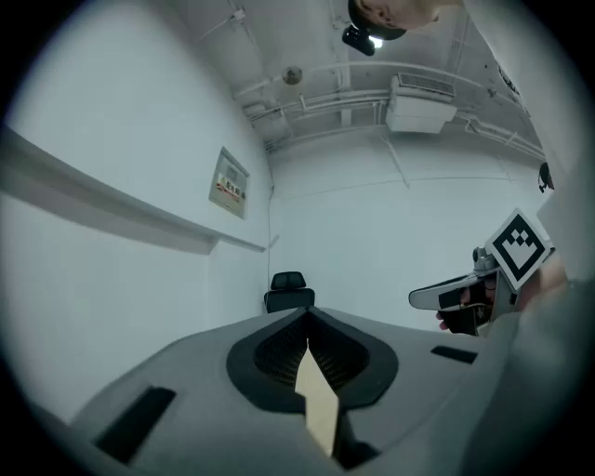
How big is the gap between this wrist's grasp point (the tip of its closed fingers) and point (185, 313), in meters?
1.045

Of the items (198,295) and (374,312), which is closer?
(198,295)

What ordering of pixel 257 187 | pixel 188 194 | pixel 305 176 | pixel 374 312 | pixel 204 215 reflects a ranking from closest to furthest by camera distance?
pixel 188 194, pixel 204 215, pixel 374 312, pixel 257 187, pixel 305 176

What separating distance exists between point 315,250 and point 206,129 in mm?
1513

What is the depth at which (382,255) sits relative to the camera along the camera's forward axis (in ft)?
4.273

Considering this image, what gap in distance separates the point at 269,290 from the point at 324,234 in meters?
0.872

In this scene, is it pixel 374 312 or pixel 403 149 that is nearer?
pixel 374 312

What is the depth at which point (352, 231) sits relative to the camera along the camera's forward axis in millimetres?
1453

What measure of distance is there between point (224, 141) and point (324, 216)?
4.212 feet

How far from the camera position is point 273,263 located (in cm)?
157.9

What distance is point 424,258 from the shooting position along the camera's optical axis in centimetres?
116.0

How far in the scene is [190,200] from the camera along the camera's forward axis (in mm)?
711

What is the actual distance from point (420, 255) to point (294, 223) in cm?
143.5

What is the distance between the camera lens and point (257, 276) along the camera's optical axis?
1.401 meters

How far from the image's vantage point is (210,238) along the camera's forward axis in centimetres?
101.1

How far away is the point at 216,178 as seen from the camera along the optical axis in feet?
3.293

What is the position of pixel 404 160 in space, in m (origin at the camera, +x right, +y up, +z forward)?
(1.390, 1.036, 1.477)

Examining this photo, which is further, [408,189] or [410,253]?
[408,189]

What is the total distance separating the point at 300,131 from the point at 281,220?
4.821ft

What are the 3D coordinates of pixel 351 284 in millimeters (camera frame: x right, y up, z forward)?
(511, -459, 1316)

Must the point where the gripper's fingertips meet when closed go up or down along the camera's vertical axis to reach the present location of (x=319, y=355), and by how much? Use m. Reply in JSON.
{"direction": "down", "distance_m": 0.034}

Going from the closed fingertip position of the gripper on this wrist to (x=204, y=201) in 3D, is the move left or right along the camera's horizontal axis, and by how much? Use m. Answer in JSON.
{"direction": "left", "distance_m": 0.654}

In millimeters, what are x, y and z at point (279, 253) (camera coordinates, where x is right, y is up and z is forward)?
(-242, -177, 1598)

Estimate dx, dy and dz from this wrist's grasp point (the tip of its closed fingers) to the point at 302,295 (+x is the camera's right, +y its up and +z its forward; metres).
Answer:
(0.014, -0.529, 1.257)

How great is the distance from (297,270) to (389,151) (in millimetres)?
2015

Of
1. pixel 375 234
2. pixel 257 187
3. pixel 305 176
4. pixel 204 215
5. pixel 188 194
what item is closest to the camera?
pixel 188 194

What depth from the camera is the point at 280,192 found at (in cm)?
183.5
